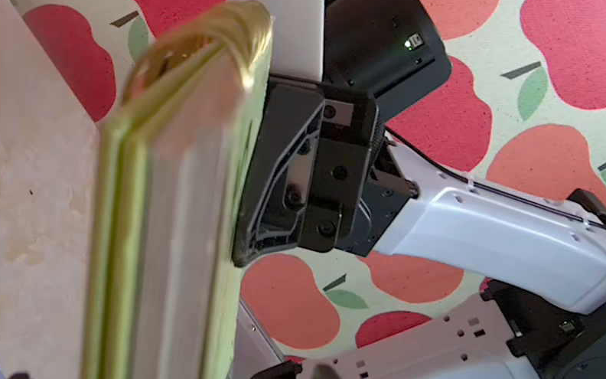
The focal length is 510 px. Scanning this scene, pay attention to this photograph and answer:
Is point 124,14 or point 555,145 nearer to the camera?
point 124,14

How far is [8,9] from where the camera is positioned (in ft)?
1.875

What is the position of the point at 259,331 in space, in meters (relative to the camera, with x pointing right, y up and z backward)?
(-0.083, -0.215, -0.904)

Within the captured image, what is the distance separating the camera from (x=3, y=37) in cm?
54.1

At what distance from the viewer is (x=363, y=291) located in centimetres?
90.4

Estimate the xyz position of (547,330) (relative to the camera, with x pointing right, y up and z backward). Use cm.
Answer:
(17.5, -9.5, -48.2)

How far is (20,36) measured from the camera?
0.572 metres

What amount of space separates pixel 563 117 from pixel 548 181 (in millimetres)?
88

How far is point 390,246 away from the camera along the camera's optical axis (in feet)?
1.169

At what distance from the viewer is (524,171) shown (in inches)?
32.25

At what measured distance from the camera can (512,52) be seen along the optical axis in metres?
0.737

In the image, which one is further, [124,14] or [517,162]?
[517,162]

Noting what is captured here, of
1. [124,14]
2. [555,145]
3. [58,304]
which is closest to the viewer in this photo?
[58,304]

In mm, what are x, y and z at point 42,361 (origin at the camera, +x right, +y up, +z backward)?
(-225, -141, -427)

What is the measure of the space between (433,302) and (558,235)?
518 millimetres

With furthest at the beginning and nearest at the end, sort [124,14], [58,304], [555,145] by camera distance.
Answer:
[555,145]
[124,14]
[58,304]

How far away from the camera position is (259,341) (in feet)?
2.888

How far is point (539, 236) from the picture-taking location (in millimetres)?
404

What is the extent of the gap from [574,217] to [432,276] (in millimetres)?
448

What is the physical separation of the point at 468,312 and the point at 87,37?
0.565m

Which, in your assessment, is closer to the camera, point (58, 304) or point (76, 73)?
point (58, 304)

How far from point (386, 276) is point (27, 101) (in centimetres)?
59.7

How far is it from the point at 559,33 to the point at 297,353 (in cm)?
60.1
